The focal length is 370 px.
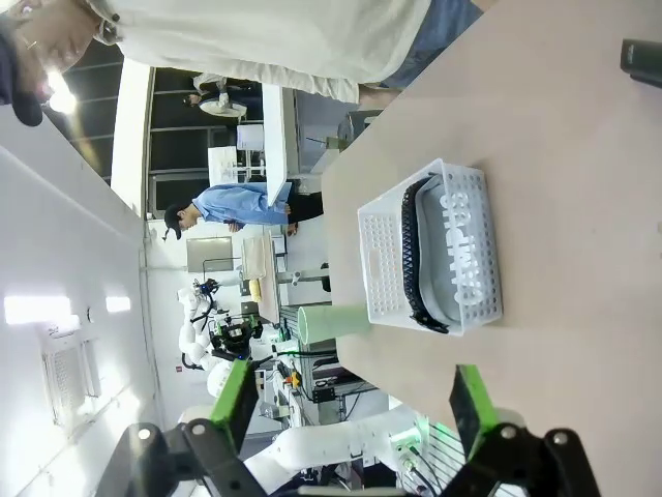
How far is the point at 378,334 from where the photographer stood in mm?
827

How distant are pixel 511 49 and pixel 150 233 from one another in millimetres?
5717

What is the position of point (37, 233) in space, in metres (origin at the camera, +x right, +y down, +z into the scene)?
(-2.180, -0.170, 2.165)

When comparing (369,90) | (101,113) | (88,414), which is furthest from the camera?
(101,113)

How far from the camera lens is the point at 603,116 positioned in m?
0.268

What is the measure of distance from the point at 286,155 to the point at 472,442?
173.0 centimetres

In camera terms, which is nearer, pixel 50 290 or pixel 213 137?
pixel 50 290

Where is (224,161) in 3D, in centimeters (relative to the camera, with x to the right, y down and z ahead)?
(-129.6, -116.3, 433.7)

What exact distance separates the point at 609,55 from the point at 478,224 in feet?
0.853

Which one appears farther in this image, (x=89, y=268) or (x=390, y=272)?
(x=89, y=268)

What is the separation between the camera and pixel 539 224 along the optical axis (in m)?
0.372

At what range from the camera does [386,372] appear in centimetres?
79.5

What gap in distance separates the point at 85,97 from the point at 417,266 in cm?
563.5

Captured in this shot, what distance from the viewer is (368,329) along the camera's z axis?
0.876 meters

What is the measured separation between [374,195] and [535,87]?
473 millimetres

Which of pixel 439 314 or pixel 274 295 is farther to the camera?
pixel 274 295

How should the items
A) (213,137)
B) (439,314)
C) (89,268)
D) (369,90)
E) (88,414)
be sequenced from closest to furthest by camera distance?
1. (439,314)
2. (369,90)
3. (88,414)
4. (89,268)
5. (213,137)

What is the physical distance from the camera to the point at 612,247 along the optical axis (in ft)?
0.916

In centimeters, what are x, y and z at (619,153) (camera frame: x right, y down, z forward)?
(26.3, -9.4, 26.0)

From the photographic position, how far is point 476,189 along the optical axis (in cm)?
44.5

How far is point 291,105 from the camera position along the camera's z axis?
1.786 m

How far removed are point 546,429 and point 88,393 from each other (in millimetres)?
3370

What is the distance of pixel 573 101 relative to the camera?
0.984 feet
